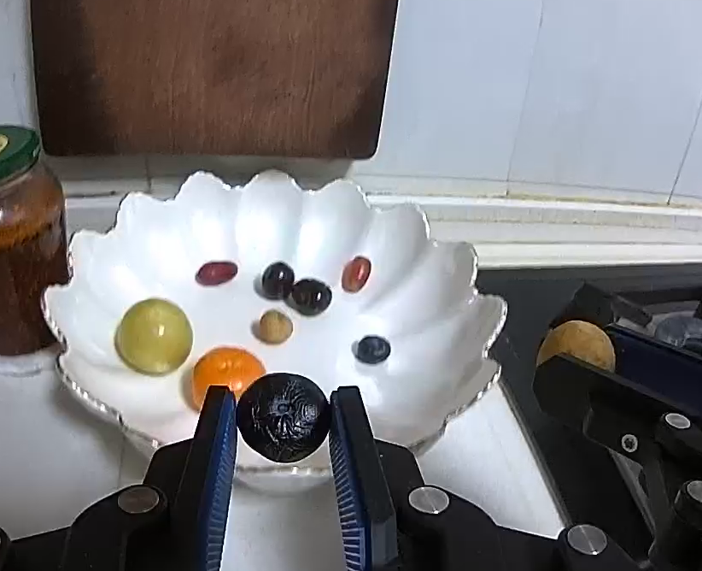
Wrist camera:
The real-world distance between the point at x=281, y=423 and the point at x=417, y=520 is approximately 5 cm.
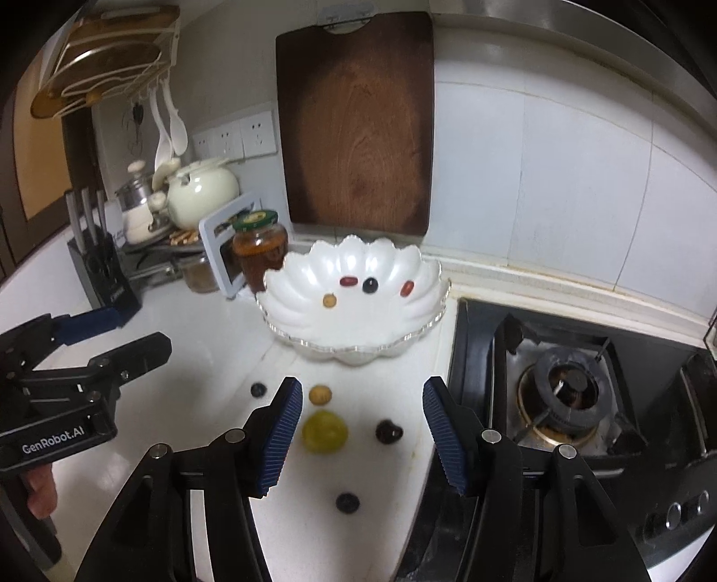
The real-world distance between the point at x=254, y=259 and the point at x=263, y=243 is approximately 3 cm.
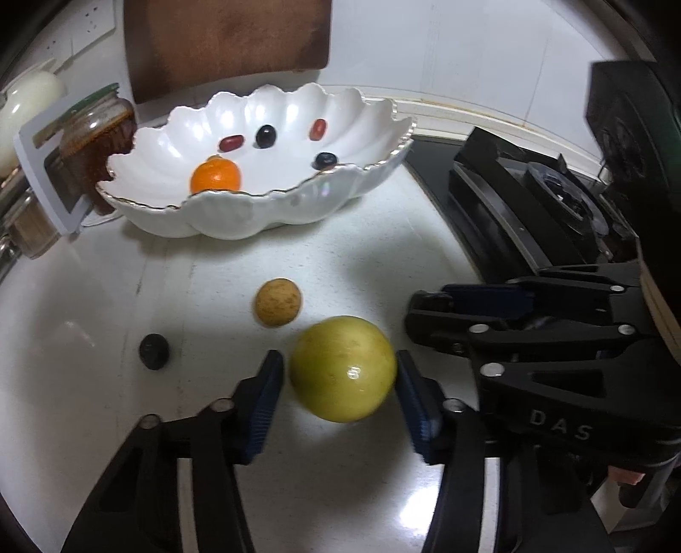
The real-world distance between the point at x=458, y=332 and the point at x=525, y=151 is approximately 30 cm.
